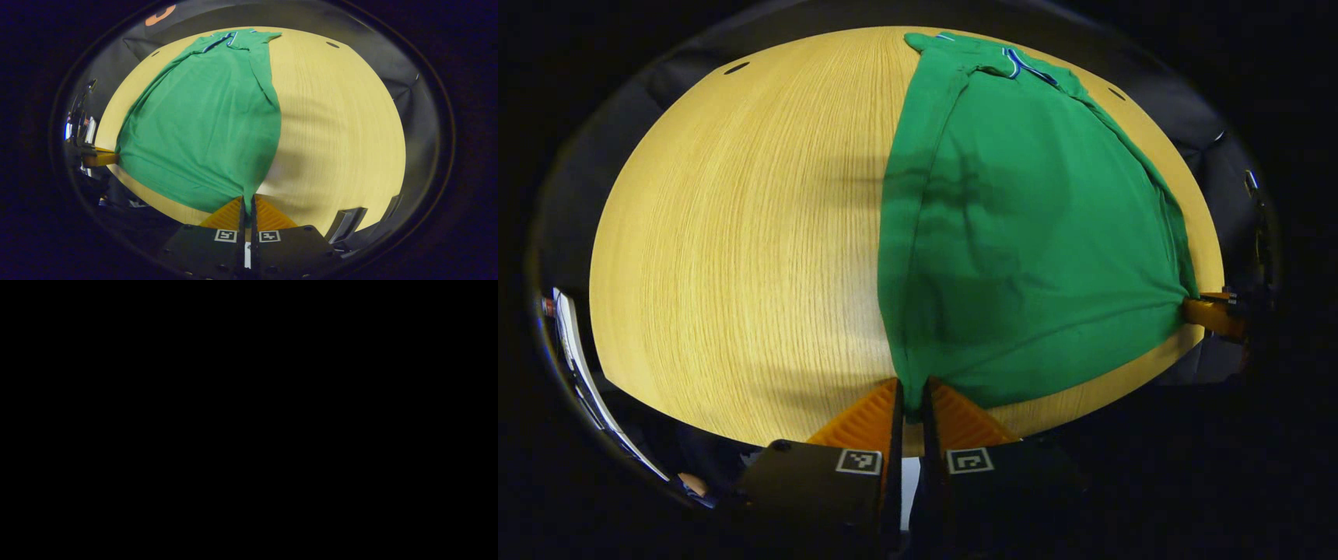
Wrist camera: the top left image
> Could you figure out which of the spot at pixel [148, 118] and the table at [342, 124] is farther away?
spot at pixel [148, 118]
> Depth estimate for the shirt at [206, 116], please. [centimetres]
16.1
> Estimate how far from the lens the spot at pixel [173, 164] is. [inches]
5.7
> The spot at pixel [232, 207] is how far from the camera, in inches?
4.3
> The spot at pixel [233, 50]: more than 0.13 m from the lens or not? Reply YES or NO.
YES
